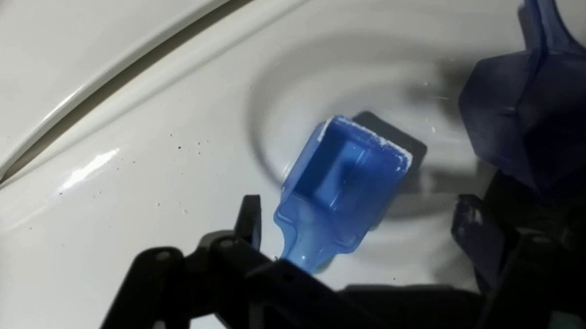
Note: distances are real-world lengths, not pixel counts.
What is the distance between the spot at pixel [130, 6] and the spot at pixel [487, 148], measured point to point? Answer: 262 mm.
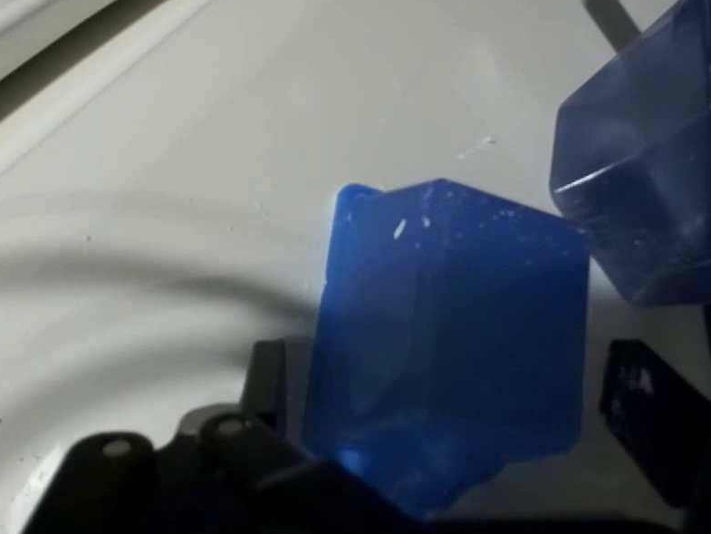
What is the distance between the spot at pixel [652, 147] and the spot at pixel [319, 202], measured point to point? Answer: 94 mm.
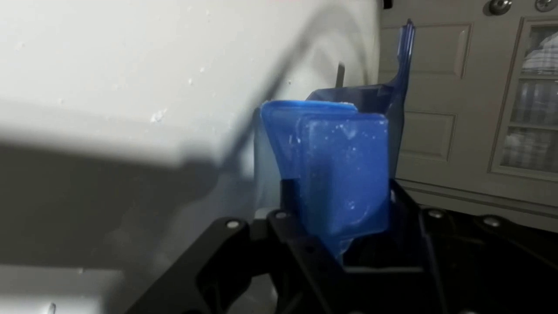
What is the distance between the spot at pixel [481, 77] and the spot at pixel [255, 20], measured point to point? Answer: 1185 mm.
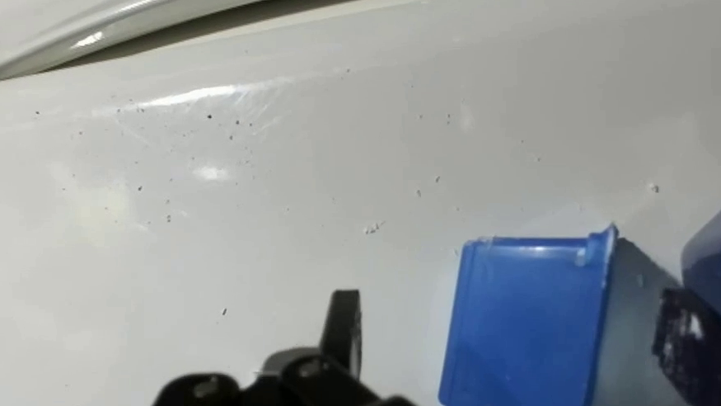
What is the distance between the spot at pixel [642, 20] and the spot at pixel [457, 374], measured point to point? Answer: 151 mm.
